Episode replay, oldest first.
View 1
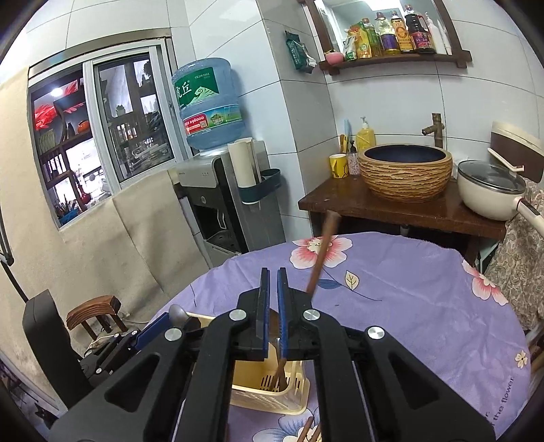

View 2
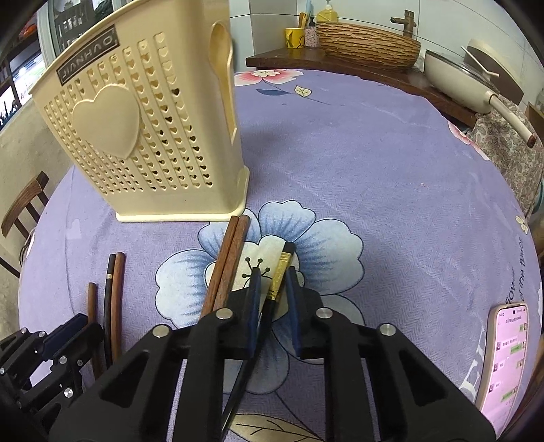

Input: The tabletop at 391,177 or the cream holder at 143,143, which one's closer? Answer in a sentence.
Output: The cream holder is closest.
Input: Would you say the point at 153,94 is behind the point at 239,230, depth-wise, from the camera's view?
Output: No
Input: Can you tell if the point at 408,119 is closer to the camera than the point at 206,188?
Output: No
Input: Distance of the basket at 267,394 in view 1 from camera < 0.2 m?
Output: Yes
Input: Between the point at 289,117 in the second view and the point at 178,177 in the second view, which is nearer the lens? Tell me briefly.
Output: The point at 178,177 in the second view, it seems.
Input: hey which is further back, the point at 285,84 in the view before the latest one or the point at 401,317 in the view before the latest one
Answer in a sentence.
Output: The point at 285,84 in the view before the latest one, it's more distant.
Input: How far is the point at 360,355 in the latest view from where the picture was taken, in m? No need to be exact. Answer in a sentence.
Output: The camera is 0.06 m from the point at 360,355 in the latest view.
